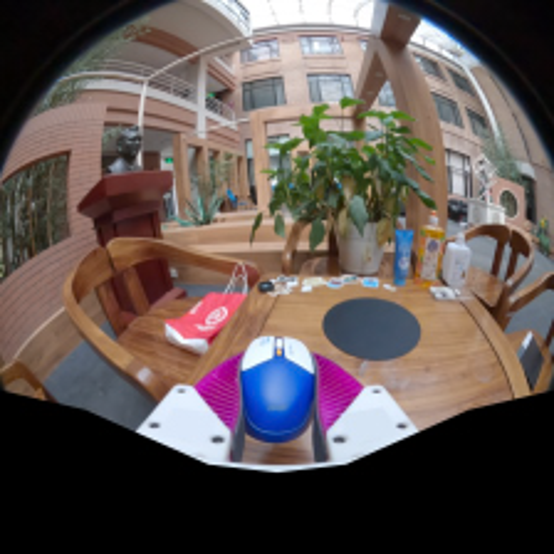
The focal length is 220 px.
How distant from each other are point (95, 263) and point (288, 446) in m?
0.878

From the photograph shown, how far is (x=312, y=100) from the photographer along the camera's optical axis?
5.164 m

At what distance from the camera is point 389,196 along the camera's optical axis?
0.867 metres

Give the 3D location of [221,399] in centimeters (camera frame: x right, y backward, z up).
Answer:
(-2.9, -9.5, -6.3)

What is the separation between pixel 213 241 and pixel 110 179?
1468 millimetres

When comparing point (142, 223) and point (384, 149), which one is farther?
point (142, 223)

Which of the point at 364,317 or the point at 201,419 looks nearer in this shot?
the point at 201,419

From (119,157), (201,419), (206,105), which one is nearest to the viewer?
(201,419)

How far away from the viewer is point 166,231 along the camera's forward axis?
96.64 inches

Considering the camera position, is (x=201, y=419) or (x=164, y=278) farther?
(x=164, y=278)

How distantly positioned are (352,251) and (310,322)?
2.112 ft

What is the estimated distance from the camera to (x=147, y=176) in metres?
1.146

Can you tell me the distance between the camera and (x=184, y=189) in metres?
4.816

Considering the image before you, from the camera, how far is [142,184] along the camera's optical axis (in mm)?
1116

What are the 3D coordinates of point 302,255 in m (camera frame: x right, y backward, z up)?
(0.186, -1.565, 0.148)

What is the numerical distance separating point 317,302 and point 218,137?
7.511 m

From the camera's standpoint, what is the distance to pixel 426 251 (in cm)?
49.1

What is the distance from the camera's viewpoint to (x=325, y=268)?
3.890 ft

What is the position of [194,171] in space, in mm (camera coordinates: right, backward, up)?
(-2431, -5466, 3053)

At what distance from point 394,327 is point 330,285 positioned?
236 mm

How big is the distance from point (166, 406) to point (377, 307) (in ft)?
1.558

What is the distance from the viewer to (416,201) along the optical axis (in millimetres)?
1364

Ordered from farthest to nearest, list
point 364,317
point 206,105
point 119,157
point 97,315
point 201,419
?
point 206,105 → point 97,315 → point 119,157 → point 364,317 → point 201,419
